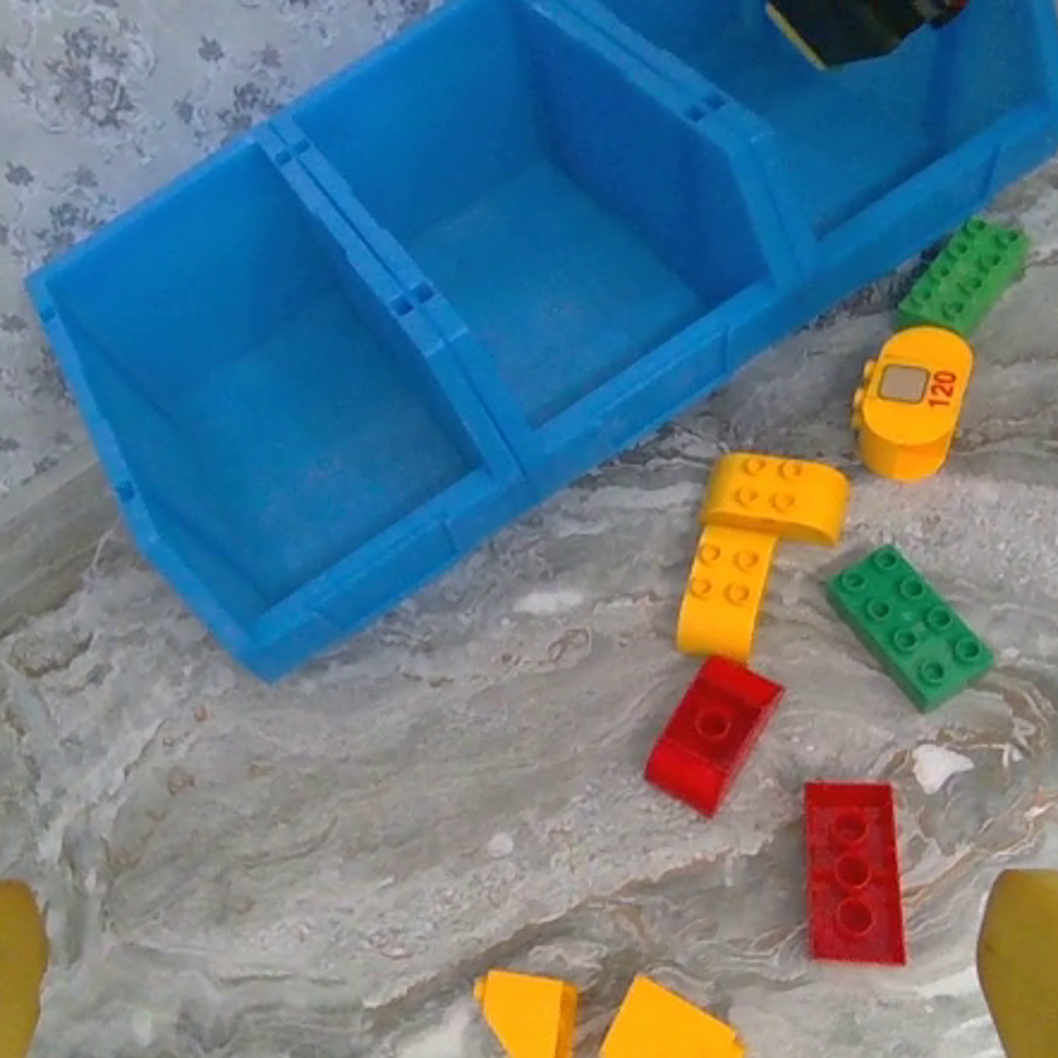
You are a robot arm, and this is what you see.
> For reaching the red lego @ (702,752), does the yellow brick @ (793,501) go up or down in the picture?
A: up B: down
B
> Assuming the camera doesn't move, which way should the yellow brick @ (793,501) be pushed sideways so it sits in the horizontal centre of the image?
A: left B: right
A
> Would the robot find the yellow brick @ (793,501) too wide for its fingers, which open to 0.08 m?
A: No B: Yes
A
